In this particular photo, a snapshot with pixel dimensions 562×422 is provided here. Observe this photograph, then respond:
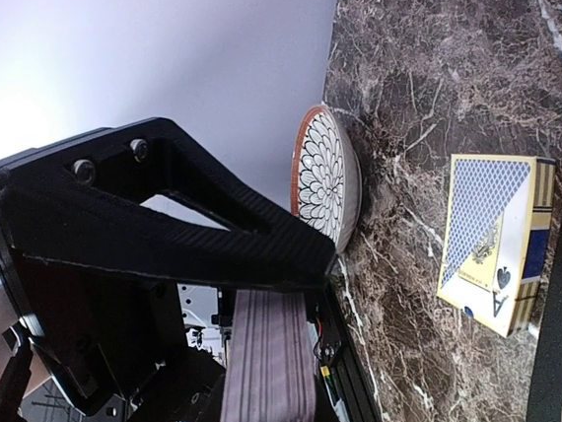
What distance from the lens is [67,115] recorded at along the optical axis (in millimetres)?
451

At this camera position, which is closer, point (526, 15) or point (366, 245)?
point (526, 15)

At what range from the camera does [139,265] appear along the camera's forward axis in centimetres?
6.5

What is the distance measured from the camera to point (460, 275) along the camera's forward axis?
17.6 centimetres

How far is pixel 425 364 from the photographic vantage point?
0.754 ft

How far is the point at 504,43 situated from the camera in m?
0.151

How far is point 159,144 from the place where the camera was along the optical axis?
9.9 centimetres

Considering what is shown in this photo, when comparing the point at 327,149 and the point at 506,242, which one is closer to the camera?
the point at 506,242

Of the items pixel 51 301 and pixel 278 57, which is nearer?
pixel 51 301

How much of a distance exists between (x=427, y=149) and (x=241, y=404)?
0.763 ft

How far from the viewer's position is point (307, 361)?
0.231ft

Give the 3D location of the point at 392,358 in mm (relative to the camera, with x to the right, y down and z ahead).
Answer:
(103, 134, 278)

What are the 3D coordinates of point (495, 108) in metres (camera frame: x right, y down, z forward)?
(0.128, -0.061, 0.167)

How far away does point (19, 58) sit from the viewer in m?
0.377

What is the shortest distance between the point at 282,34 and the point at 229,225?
0.442 m

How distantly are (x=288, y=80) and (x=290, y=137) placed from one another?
9.6 cm

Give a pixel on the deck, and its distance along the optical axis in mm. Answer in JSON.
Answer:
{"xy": [270, 374], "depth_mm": 67}

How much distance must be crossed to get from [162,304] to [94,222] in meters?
0.080
